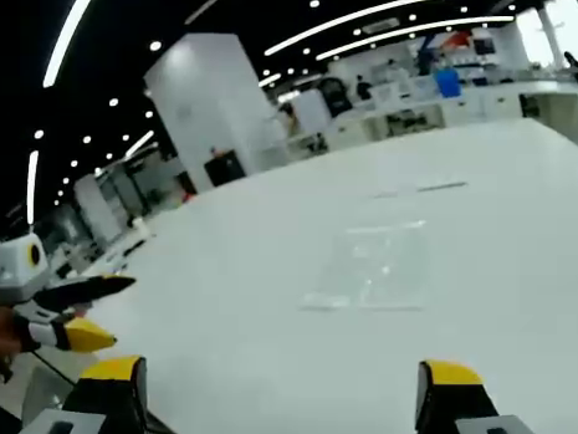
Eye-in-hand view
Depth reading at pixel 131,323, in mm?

Roughly 461 mm.

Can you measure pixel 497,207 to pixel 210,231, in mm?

I'd say 778 mm.

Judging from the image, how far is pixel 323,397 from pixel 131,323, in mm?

approx 456 mm

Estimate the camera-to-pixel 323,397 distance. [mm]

That's 212 mm.

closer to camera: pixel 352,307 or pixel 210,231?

That would be pixel 352,307.

